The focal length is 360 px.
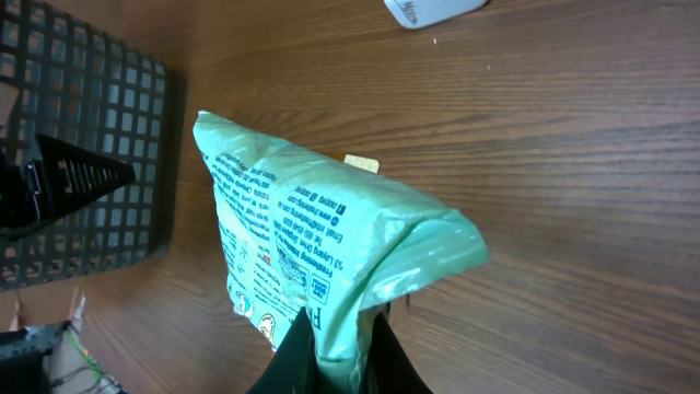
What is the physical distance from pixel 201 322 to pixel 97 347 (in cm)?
40.2

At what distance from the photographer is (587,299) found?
271 mm

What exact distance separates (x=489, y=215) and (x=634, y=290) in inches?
4.53

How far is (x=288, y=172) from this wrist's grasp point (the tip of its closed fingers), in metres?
0.044

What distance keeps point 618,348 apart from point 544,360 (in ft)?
0.173

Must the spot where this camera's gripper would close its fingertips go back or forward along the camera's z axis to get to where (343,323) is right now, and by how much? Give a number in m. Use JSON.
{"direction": "back", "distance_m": 0.020}

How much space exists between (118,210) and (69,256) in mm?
86

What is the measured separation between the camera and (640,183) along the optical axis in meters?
0.257

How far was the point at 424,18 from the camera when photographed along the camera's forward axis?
0.347 metres

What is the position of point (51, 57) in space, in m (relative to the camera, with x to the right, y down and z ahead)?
(-0.377, -0.176, 0.448)

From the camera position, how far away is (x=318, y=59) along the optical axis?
1.465ft

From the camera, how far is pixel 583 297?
273mm

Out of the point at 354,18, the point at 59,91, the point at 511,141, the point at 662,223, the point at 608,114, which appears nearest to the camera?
the point at 662,223

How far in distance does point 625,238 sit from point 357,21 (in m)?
0.344

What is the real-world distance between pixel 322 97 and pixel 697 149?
0.347 m

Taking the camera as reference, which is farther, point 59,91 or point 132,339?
point 132,339

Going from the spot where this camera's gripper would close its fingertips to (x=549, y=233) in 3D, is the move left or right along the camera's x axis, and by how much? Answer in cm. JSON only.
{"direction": "right", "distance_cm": 16.6}

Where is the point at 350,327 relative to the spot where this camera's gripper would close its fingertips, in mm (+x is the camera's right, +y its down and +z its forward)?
(1, -7, -20)

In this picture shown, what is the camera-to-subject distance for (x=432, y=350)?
1.114ft

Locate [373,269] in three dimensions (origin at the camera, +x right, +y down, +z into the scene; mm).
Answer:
(5, 15, 72)

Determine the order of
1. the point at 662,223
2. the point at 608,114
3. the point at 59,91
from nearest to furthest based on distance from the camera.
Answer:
the point at 662,223
the point at 608,114
the point at 59,91

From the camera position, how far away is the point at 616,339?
0.260 meters

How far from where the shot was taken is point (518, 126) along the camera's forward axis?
30.7 cm

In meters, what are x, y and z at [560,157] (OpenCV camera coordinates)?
(0.174, -0.031, 0.287)

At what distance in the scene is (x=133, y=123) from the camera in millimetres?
538

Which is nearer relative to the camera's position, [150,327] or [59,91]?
[59,91]

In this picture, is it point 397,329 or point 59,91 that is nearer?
point 397,329
